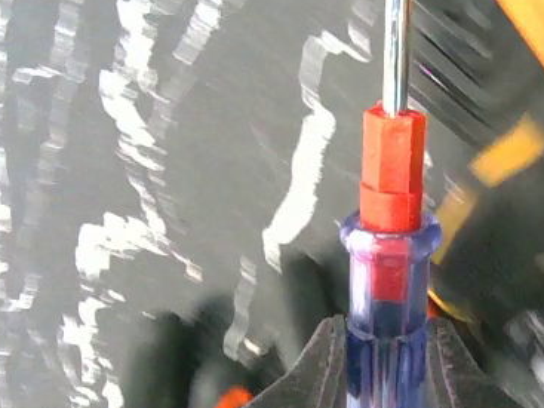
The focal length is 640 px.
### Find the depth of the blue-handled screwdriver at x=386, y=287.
The distance from the camera to the blue-handled screwdriver at x=386, y=287 is 12.5 cm.

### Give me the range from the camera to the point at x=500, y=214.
The distance from the camera to the point at x=500, y=214 comes out to 15.8 cm.

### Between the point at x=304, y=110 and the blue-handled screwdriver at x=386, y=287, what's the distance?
The straight-line distance between the point at x=304, y=110 and the blue-handled screwdriver at x=386, y=287 is 8.8 cm.

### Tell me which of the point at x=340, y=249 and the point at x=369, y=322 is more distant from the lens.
Of the two, the point at x=340, y=249 and the point at x=369, y=322, the farther is the point at x=340, y=249.

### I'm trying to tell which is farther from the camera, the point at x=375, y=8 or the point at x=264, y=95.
For the point at x=375, y=8 versus the point at x=264, y=95, the deeper object is the point at x=264, y=95.

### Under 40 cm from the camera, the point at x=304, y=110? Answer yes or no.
yes

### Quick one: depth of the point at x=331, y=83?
As far as I can tell, the point at x=331, y=83 is 19.1 cm from the camera.

